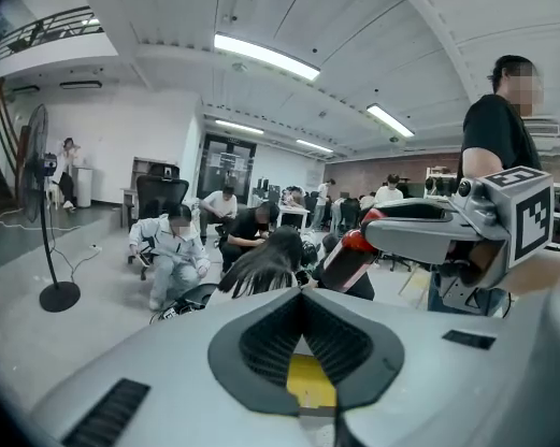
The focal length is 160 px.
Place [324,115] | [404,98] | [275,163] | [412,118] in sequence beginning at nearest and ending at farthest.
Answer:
[404,98]
[412,118]
[324,115]
[275,163]

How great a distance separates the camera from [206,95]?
274.8 cm

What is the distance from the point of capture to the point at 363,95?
191.9cm

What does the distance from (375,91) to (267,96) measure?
2020 millimetres

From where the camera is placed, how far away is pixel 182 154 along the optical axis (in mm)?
2805

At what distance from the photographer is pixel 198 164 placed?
16.242ft

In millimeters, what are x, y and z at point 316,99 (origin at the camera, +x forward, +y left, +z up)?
(2263, -575, 2145)

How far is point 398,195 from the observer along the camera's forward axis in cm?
227.8

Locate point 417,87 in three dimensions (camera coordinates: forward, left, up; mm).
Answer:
(1281, -1878, 1888)

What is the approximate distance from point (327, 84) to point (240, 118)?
2.480 m

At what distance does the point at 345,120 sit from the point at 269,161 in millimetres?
3008

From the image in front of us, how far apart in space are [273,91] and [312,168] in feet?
11.209

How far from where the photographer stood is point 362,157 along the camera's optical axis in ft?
14.085

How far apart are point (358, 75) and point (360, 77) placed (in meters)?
0.058

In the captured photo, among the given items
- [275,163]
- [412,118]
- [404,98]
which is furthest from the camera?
[275,163]

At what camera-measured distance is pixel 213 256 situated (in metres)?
2.351

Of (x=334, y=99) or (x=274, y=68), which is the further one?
(x=334, y=99)

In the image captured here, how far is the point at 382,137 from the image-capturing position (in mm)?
3174

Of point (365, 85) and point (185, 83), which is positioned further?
point (185, 83)

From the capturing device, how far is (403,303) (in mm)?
1536

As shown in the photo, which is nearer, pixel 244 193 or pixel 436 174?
pixel 436 174

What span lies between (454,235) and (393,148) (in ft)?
15.867

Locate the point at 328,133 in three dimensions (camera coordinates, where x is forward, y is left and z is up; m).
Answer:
(3.898, -1.291, 2.478)
